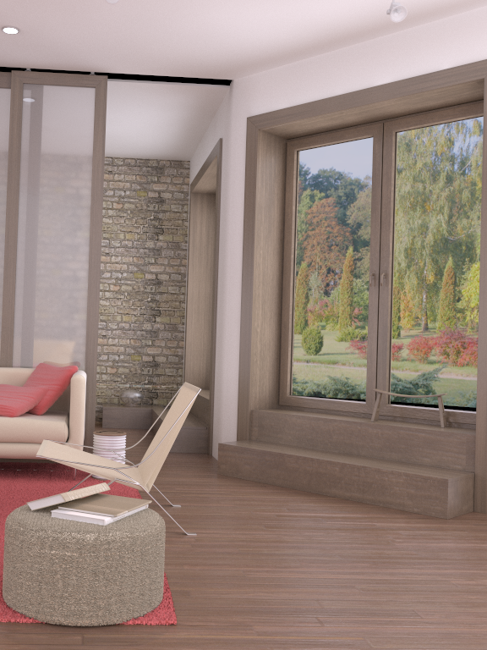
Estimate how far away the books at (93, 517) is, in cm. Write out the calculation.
Opposite edges: (51, 513), (146, 508)
Real size ≈ 36.6 cm
Apparent size = √((146 - 51)² + (513 - 508)²) = 95 px
Focal length ≈ 750 px
Distance = focal length × real size / apparent size = 750 × 36.6 / 95 = 288.9 cm
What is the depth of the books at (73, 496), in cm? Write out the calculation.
Opposite edges: (29, 506), (110, 486)
Real size ≈ 32.3 cm
Apparent size = √((110 - 29)² + (506 - 486)²) = 83 px
Distance = focal length × real size / apparent size = 750 × 32.3 / 83 = 291.9 cm
